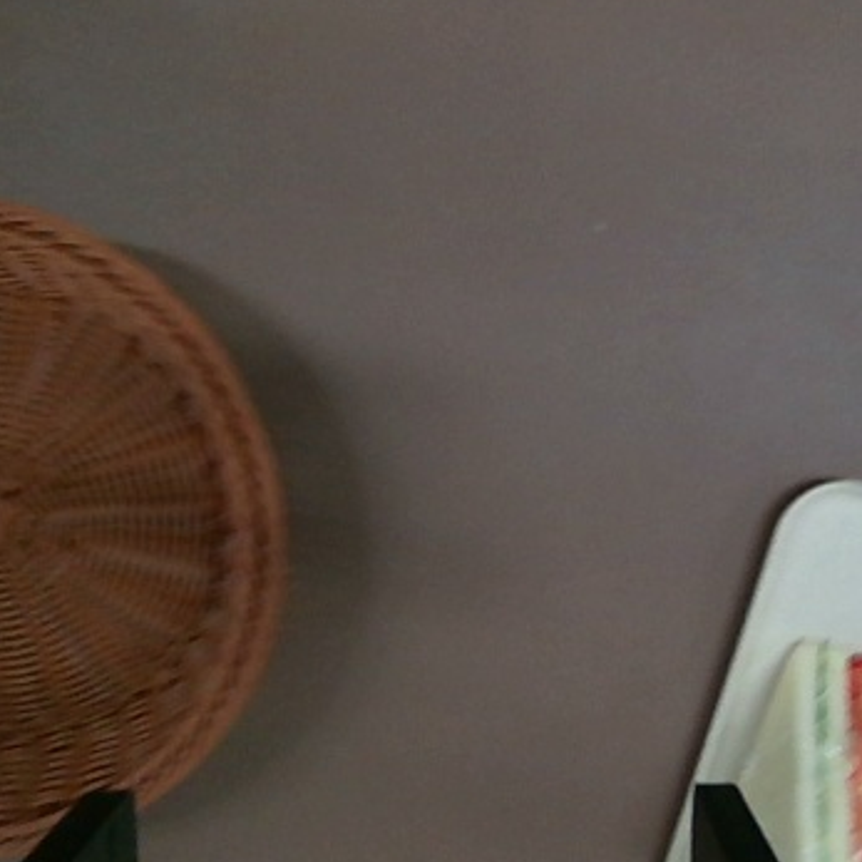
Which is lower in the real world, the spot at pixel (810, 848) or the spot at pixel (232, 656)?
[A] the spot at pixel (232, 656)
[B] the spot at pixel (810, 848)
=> [A]
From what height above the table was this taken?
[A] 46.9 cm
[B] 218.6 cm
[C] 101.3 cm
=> [A]
